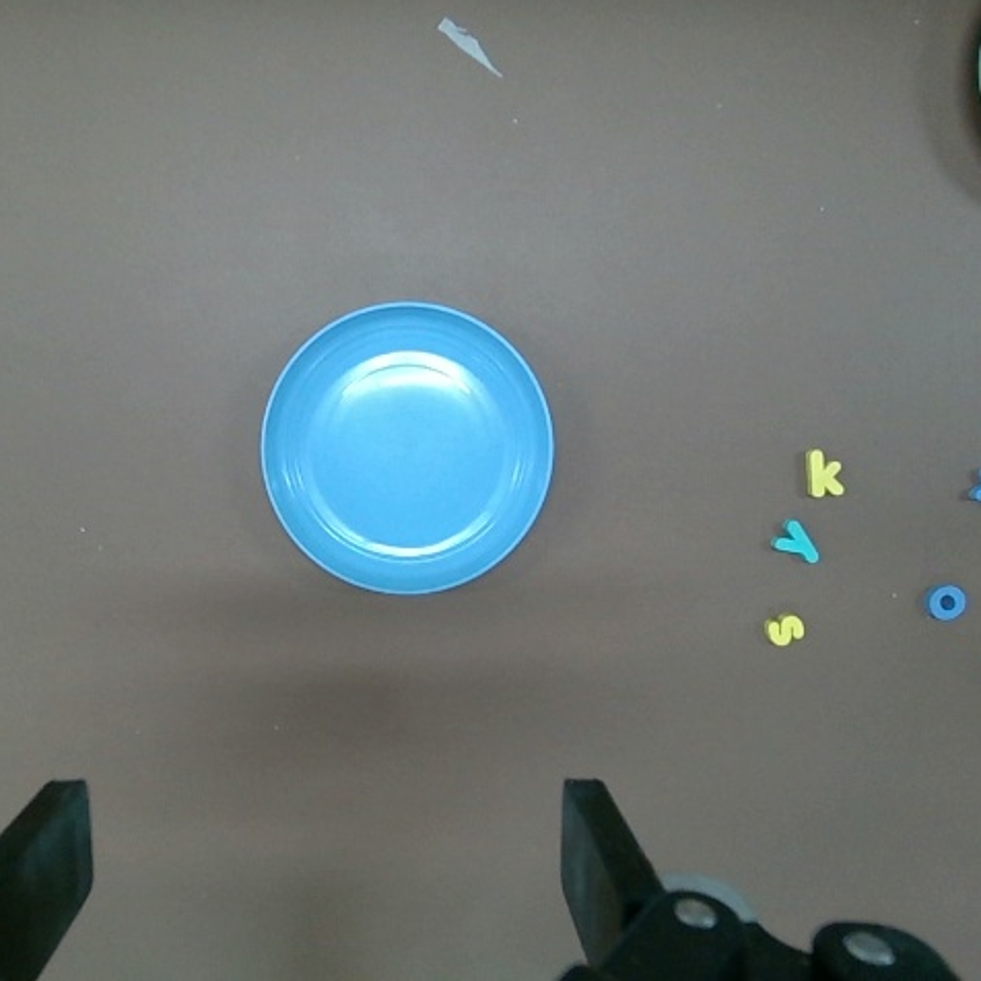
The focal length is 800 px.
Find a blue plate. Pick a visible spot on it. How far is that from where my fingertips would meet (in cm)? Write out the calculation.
Where the fingertips would meet: pixel (329, 797), depth ~ 16.4 cm
Blue plate: pixel (409, 448), depth ~ 55.9 cm
Forward = object depth - fingertip depth = 55.9 - 16.4 = 39.5 cm
Right of the fingertips ~ 3.1 cm
Down from the fingertips ~ -9.5 cm
Total distance = sqrt(forward**2 + right**2 + down**2) = sqrt(39.5**2 + 3.1**2 + (-9.5)**2) = 40.7 cm
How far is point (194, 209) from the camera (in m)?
0.548
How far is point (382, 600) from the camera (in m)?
0.576
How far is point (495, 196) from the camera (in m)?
0.542
